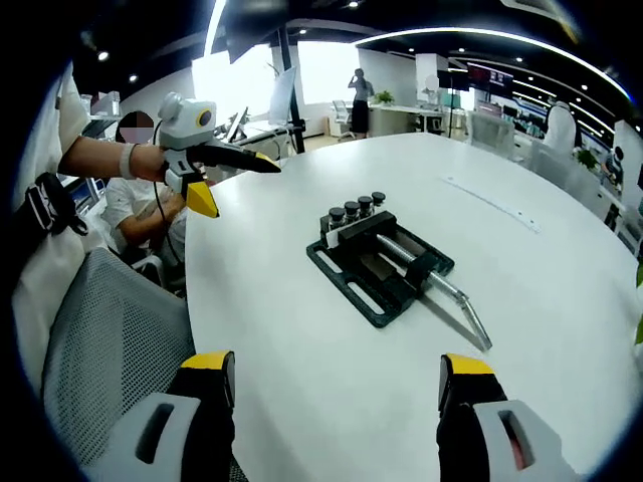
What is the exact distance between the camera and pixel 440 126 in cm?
338.2

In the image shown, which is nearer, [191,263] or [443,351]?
[443,351]

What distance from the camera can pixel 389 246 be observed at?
0.772ft

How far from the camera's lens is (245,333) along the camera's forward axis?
204mm

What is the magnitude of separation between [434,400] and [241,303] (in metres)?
0.230

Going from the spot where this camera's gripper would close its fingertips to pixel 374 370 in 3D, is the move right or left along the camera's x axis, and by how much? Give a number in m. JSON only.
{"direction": "right", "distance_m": 0.033}

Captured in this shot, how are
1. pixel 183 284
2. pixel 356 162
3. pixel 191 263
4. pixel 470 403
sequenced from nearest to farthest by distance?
pixel 470 403, pixel 191 263, pixel 356 162, pixel 183 284

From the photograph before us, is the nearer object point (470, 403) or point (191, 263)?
point (470, 403)

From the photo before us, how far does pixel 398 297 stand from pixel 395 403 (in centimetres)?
10.1

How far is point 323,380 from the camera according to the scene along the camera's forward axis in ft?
0.539

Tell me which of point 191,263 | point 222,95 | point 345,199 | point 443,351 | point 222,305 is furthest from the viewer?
point 222,95

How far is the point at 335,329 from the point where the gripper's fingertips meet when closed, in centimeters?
7.8

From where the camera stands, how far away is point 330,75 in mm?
3675

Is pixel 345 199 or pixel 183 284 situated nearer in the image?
pixel 345 199

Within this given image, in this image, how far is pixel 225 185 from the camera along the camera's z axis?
1.869ft

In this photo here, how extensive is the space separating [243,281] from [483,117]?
238.8cm

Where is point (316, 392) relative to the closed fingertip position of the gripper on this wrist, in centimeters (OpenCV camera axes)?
(-1.7, 5.8, 3.0)

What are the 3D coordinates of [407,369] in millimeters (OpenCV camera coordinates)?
(67, 104, 162)

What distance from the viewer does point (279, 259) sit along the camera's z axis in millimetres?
288

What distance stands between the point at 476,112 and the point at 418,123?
9.235 feet

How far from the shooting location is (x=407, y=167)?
0.524 meters

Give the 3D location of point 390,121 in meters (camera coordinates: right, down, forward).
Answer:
(1.158, -2.662, 3.543)

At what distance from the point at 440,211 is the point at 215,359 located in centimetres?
39.0

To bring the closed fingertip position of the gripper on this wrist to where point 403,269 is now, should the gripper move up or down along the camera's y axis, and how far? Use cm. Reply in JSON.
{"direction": "up", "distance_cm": 4.4}

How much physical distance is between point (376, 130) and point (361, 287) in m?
4.329

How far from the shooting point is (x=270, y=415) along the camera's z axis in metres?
0.139

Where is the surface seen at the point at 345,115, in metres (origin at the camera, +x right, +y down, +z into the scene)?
(0.284, -3.100, 4.047)
